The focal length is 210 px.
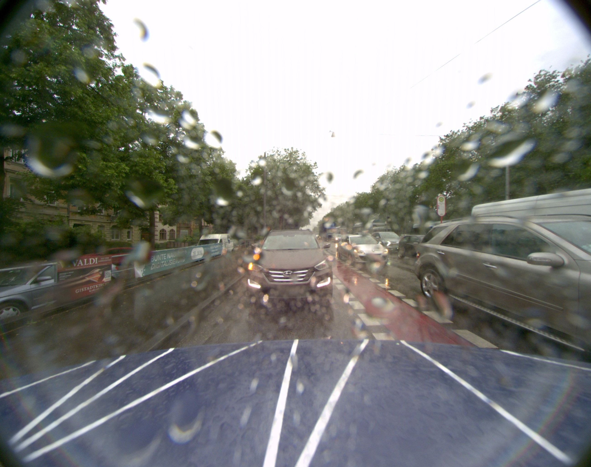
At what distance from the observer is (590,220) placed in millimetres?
4294

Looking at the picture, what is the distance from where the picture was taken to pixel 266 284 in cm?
391

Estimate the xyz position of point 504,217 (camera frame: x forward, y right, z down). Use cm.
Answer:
(603, 603, -52)

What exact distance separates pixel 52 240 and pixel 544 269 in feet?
85.1

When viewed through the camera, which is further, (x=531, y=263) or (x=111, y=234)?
(x=111, y=234)

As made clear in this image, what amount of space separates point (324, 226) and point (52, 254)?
37.6 meters

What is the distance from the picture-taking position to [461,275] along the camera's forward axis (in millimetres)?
3644

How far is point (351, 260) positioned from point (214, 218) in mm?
23529

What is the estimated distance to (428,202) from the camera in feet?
154

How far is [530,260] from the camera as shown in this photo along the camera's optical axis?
2564 millimetres

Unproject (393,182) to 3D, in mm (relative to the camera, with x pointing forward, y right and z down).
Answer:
(58433, 27199, -15128)

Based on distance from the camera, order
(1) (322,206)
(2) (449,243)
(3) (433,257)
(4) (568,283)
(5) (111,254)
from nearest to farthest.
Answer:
(4) (568,283) < (2) (449,243) < (3) (433,257) < (5) (111,254) < (1) (322,206)

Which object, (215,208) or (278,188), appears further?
(278,188)

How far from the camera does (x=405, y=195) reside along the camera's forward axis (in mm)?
49455

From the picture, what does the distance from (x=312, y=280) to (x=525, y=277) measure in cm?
292

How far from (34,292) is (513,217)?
41.9 ft

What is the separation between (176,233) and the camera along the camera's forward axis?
4731 cm

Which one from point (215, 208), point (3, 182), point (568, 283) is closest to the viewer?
point (568, 283)

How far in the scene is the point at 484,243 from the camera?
3.39 meters

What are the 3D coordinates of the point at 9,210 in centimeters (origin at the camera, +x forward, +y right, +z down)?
(874, -1210, -108)

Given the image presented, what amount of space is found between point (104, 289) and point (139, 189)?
7351 millimetres

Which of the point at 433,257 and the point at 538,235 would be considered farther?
the point at 433,257

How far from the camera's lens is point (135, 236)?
34.9 metres
